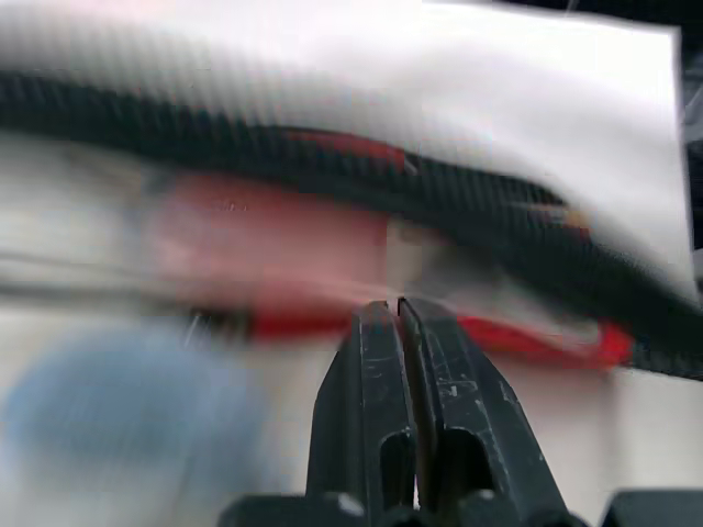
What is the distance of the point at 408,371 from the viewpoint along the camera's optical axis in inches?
2.87

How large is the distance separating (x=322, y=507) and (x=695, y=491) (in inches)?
1.68

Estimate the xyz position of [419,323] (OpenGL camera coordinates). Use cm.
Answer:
(1.2, -1.1, -7.8)

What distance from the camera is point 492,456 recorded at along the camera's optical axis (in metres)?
0.06

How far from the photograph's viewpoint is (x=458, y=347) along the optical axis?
0.07 metres

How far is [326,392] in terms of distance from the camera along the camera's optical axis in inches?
2.72

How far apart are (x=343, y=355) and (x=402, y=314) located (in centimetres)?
1.9

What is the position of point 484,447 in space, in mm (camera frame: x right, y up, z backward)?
(18, -25, -58)

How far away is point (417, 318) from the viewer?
80mm

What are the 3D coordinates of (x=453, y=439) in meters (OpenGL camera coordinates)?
(0.014, -0.024, -0.059)

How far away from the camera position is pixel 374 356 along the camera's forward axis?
70mm

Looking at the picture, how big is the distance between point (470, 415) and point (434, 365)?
10 millimetres

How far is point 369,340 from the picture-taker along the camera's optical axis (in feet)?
0.24

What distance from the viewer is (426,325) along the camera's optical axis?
0.08 meters

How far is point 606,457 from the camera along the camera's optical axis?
0.15 meters

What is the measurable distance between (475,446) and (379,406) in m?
0.01
